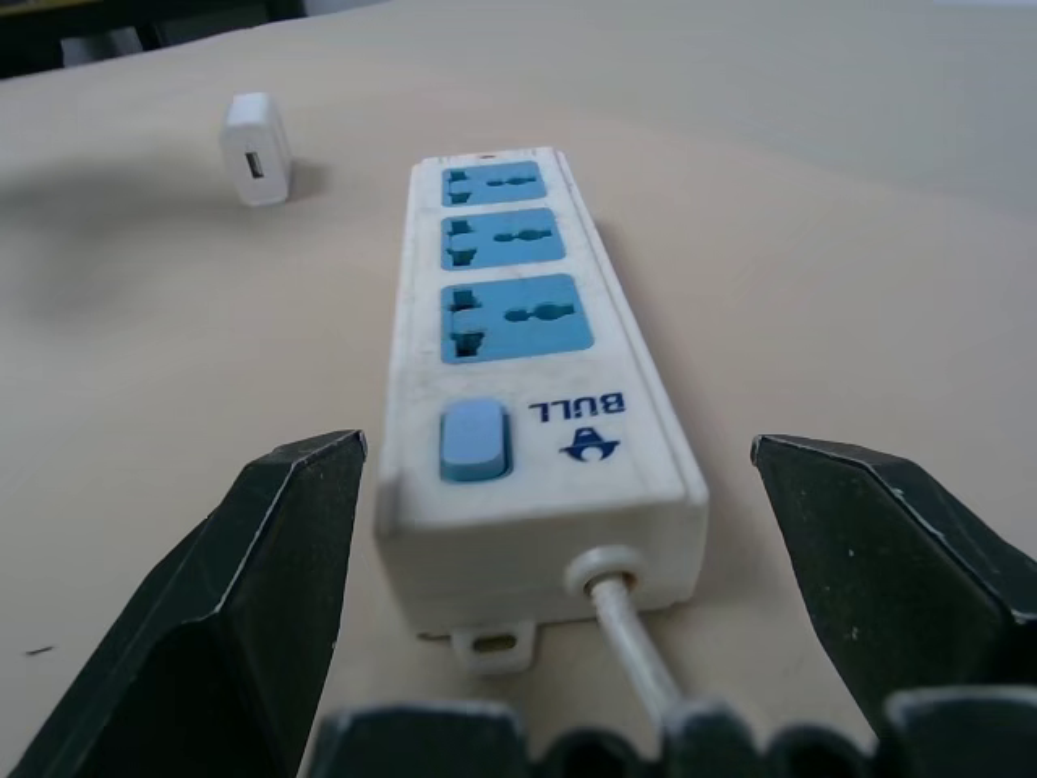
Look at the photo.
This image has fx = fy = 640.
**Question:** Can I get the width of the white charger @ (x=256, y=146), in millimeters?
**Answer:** Something like 28mm.

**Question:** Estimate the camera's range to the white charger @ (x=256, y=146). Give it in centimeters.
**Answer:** I'd say 27.9cm.

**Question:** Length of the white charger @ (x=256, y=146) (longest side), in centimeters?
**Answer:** Estimated 5.5cm.

